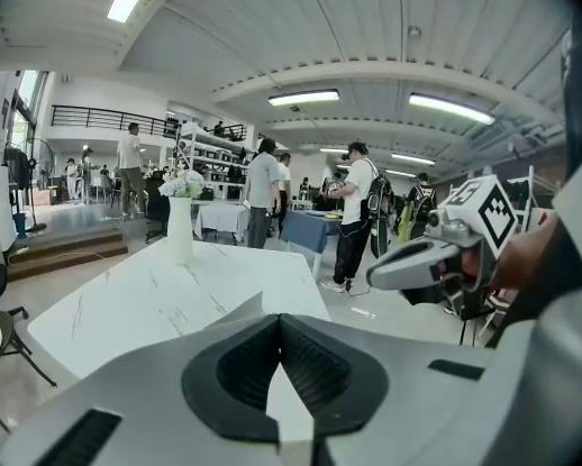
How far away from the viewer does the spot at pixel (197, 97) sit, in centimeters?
259.8 cm.

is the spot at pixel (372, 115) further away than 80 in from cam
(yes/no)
Yes.

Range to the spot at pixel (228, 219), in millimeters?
2367 mm.

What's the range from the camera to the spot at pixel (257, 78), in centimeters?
223.7 cm.

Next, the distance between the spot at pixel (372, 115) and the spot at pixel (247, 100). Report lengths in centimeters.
272.5 cm.

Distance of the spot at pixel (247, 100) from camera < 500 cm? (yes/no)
Yes.

